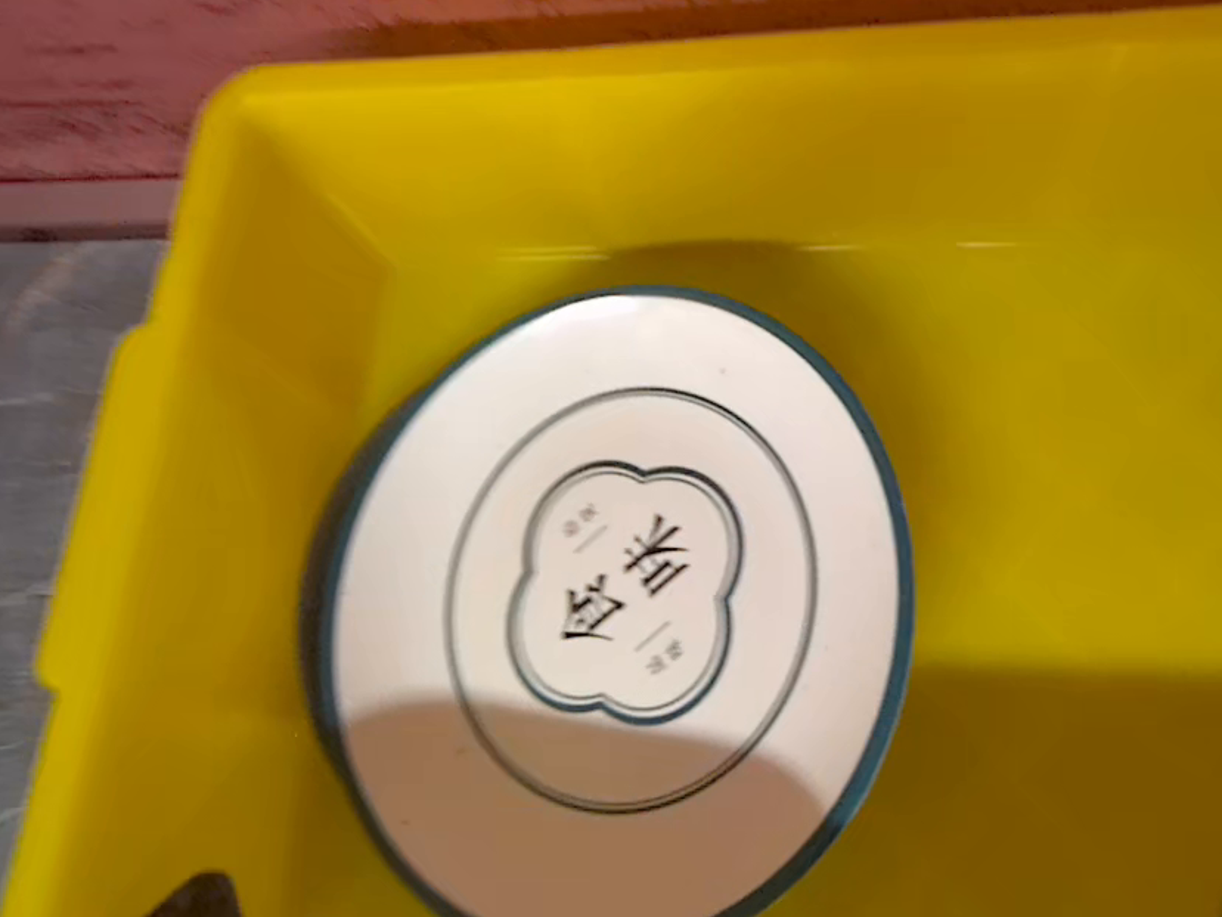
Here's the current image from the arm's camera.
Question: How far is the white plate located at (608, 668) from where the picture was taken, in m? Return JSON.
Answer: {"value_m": 0.289}

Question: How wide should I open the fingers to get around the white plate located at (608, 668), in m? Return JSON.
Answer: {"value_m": 0.176}

